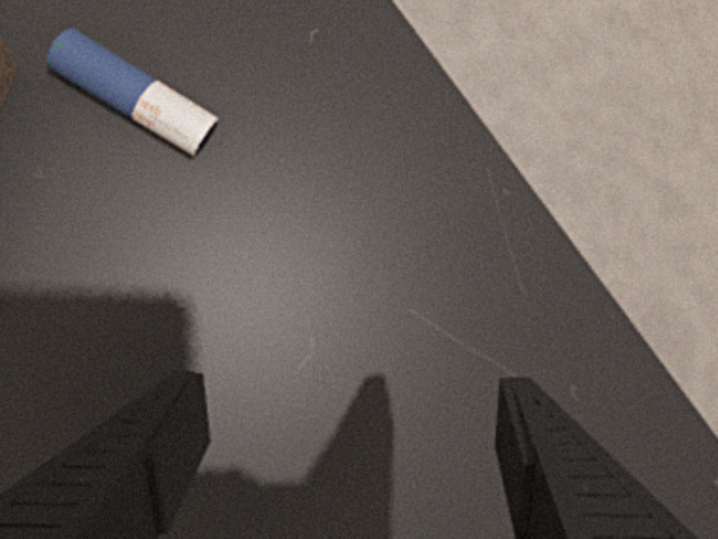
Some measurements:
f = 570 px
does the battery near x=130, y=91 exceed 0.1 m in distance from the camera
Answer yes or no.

Yes

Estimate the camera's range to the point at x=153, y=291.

0.181 m

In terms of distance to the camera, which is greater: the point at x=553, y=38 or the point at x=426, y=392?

The point at x=553, y=38

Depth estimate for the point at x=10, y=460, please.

0.167 m

